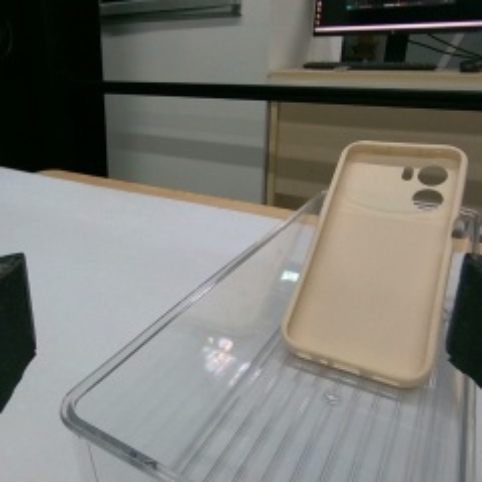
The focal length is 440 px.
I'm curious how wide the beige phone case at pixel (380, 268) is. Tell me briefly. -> To grasp the beige phone case at pixel (380, 268), the gripper must open about 7.8 cm.
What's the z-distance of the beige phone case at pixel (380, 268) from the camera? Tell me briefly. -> The depth of the beige phone case at pixel (380, 268) is 26.0 cm.
